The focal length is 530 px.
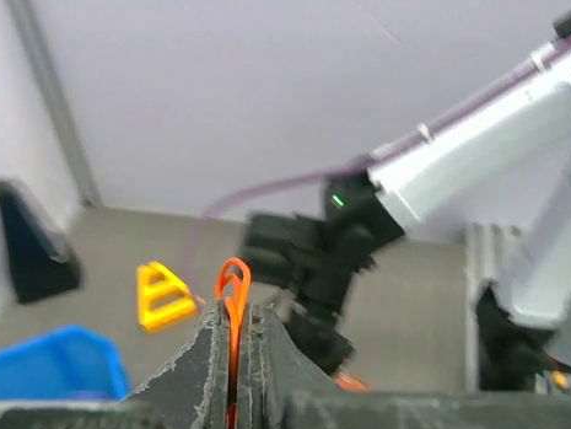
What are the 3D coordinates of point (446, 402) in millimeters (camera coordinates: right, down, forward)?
(10, 12, 34)

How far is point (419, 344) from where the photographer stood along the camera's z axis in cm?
72.3

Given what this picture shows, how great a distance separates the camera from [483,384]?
0.651m

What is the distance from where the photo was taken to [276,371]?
0.091m

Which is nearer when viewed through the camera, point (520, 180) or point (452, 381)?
point (452, 381)

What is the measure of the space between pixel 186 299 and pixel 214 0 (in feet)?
1.468

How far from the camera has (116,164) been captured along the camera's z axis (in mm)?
1003

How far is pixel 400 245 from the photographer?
88.5 cm

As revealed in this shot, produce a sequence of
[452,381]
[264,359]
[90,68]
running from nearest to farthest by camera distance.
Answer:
[264,359] < [452,381] < [90,68]

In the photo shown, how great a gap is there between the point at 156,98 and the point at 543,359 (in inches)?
27.08

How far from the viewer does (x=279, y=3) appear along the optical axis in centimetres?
76.0

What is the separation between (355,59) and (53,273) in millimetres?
564

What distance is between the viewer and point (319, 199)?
93.9 cm

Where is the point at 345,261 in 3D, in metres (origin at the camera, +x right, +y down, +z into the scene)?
(0.054, 0.044, 0.490)

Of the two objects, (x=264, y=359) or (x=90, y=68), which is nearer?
(x=264, y=359)

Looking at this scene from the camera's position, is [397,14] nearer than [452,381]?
No

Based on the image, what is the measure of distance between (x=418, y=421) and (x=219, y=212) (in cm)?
96.0

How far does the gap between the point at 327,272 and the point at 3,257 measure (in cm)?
62.0

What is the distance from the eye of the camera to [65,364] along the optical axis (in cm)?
65.5

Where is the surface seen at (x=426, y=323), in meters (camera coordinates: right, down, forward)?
(0.198, 0.155, 0.753)

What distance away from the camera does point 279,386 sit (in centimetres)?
8.3

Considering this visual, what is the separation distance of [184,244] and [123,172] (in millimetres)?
210

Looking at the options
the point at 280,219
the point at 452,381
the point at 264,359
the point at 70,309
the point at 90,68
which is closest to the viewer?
the point at 264,359
